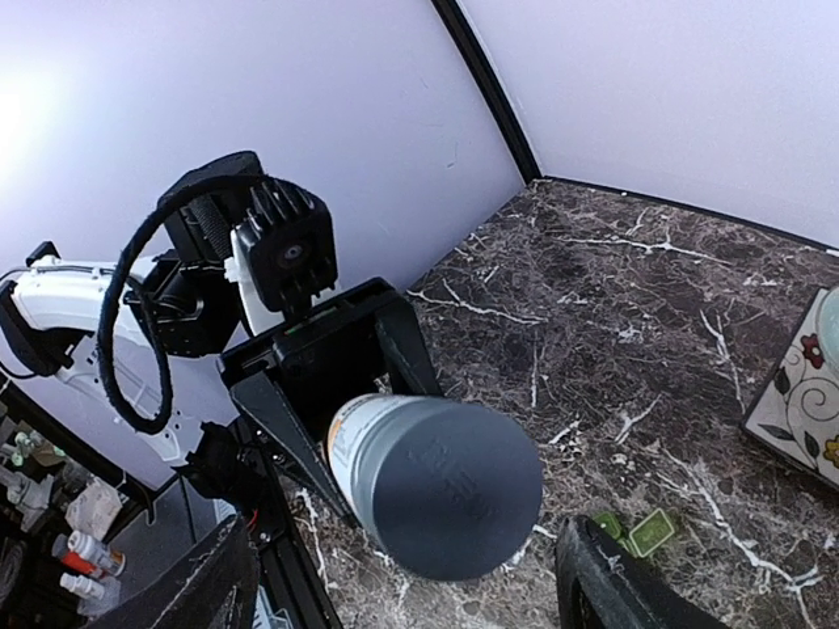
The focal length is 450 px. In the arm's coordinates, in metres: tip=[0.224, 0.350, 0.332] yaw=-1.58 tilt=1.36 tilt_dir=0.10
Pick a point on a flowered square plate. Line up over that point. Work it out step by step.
Flowered square plate: pixel (793, 416)
Spot straight below the gripper: (439, 563)
Offset right in the picture: about 0.232 m
Offset up in the picture: about 0.134 m
Picture right, in the arm's axes = (cos(yaw), sin(yaw)) = (cos(-1.58), sin(-1.58)) = (-0.009, -1.000)
Picture up, in the arm's axes = (-sin(yaw), cos(yaw)) = (1.000, -0.009)
Move = offset right * picture right + offset up * picture up = 0.232 * (-0.009, -1.000) + 0.134 * (1.000, -0.009) = (0.132, -0.233) m
Goal = tip + move = (0.224, 0.350) + (0.132, -0.233) = (0.356, 0.117) m
Distance to move = sqrt(0.132^2 + (-0.233)^2) = 0.268 m
Lined up to begin with (within 0.02 m)? 0.268 >= 0.02, so no
